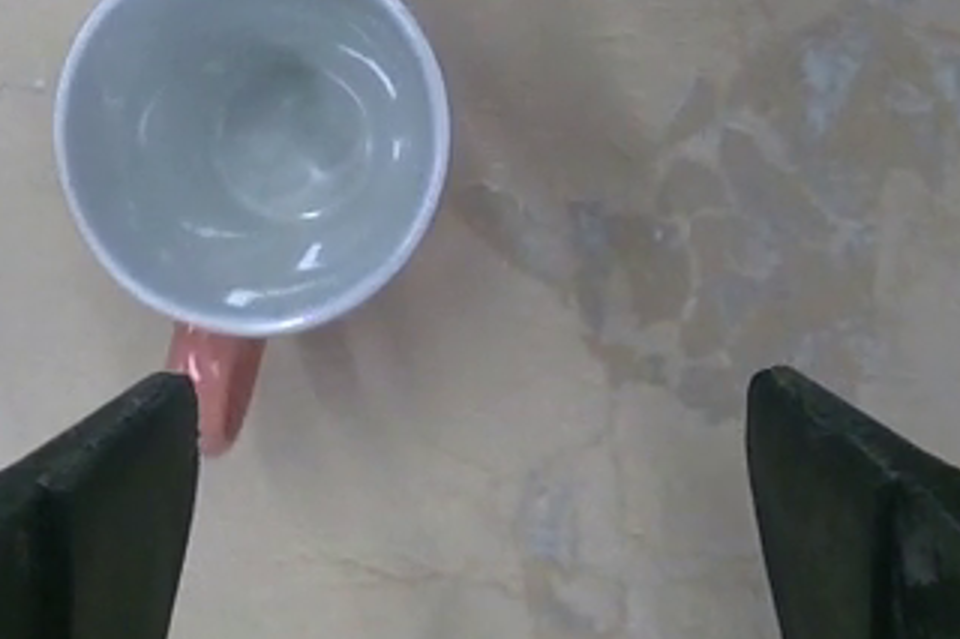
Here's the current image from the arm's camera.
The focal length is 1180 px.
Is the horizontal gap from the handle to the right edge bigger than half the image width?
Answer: yes
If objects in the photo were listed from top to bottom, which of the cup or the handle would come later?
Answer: the handle
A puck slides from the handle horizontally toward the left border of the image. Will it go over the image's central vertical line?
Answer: no
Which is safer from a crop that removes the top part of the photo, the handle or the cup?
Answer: the handle
